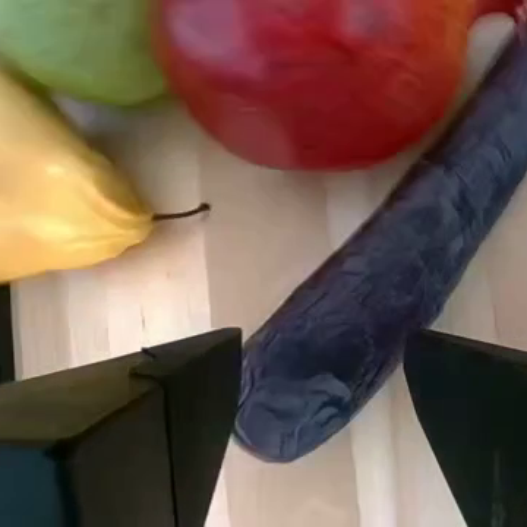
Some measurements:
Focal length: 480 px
(1) Describe the move, relative to the hand, that would put the fingertips at the purple eggplant at (428, 239).
Solution: 32 mm to the right; 16 mm up; 37 mm forward
